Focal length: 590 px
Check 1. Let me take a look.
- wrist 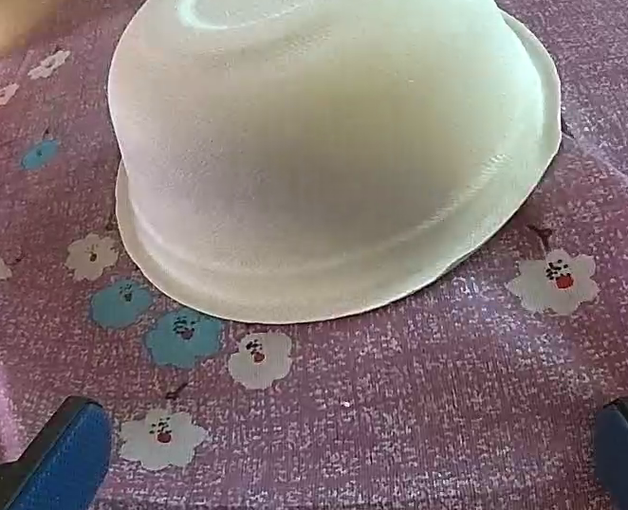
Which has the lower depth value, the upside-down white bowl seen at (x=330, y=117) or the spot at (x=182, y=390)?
upside-down white bowl seen at (x=330, y=117)
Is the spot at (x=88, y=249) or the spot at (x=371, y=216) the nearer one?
spot at (x=371, y=216)
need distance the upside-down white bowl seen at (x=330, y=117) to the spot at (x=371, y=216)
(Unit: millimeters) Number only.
26
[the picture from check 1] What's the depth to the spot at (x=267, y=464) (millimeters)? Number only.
128
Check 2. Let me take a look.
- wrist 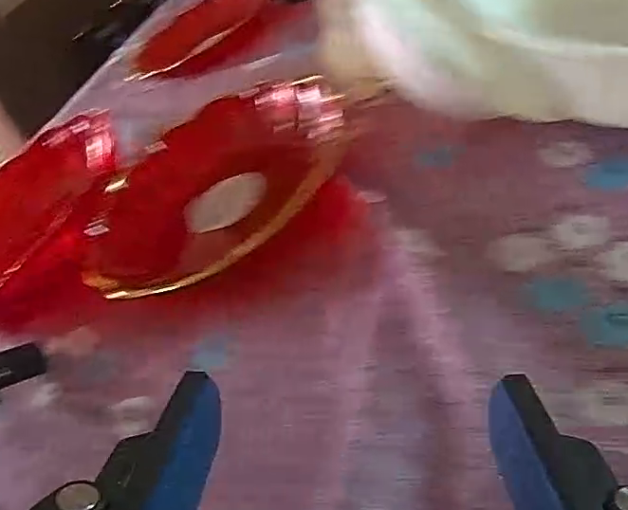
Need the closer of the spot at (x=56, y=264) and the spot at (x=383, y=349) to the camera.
spot at (x=383, y=349)
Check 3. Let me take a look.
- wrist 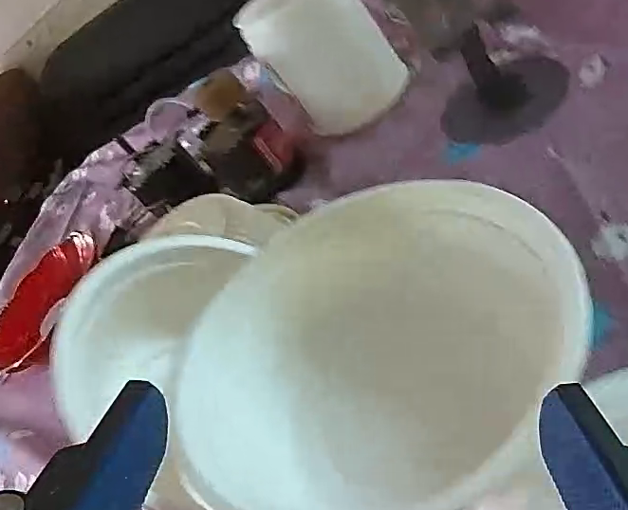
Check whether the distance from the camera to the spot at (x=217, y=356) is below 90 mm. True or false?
false
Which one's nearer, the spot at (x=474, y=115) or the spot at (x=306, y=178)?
spot at (x=474, y=115)
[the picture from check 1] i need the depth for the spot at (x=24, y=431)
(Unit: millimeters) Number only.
149
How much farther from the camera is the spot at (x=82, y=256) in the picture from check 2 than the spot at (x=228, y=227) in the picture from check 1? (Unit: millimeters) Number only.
202
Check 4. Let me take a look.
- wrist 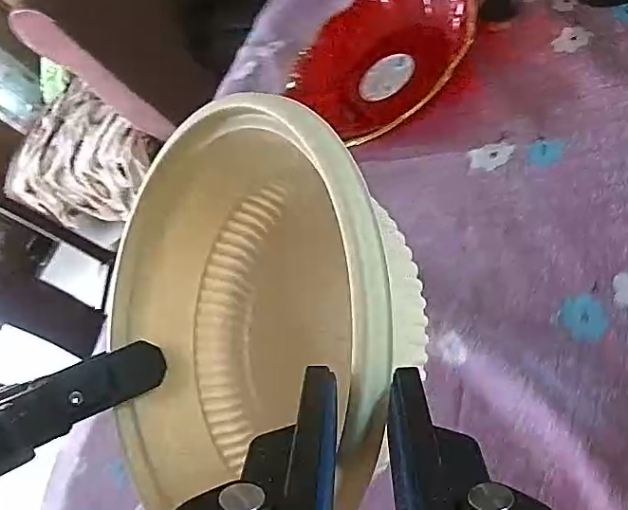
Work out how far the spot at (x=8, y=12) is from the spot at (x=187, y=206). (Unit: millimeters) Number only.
3455
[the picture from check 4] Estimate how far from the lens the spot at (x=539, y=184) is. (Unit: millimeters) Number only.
286
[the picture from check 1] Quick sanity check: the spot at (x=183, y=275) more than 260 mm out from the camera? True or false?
false
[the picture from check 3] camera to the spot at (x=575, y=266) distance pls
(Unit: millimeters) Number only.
171
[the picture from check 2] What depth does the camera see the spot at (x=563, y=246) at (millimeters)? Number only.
209
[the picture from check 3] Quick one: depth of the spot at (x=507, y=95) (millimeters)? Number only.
332
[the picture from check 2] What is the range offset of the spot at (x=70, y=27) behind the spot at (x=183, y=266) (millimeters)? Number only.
1153
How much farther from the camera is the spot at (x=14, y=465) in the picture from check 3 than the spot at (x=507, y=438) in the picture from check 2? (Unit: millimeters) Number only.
294
